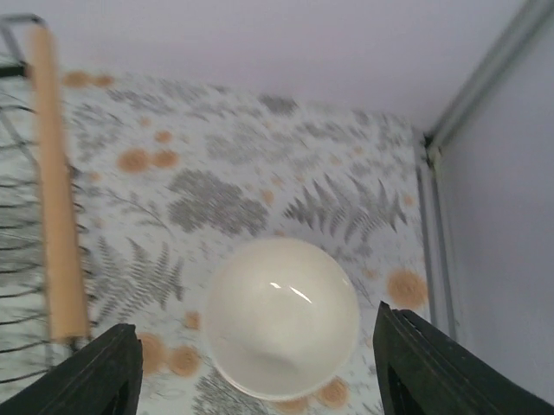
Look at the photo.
The distance from the camera to the point at [130, 379] is 82 millimeters.
The point at [376, 233] has a depth from the camera of 459 millimeters.
From where the picture was taken, the white bowl near [282, 316] is about 319 millimeters away.
Relative to the camera, the point at [531, 195] sits at a depth of 372 millimeters.
The point at [161, 359] is at a depth of 351 millimeters.
In camera coordinates, the point at [507, 156] has a depth of 416 millimeters.
The point at [266, 259] is at a depth of 308 millimeters.
